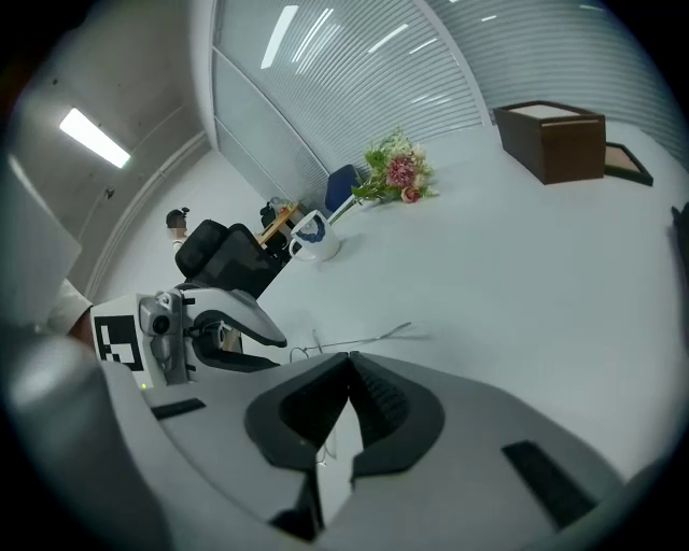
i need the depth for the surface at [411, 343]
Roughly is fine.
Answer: I'd estimate 6 inches.
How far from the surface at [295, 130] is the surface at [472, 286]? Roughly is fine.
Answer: I'd say 58 inches.
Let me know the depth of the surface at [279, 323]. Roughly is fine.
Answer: That's 12 inches.
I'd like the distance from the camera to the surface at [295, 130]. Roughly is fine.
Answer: Its depth is about 38 inches.
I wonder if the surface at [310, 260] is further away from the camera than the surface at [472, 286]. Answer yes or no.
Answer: Yes
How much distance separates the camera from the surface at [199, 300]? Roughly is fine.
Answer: 5 inches.
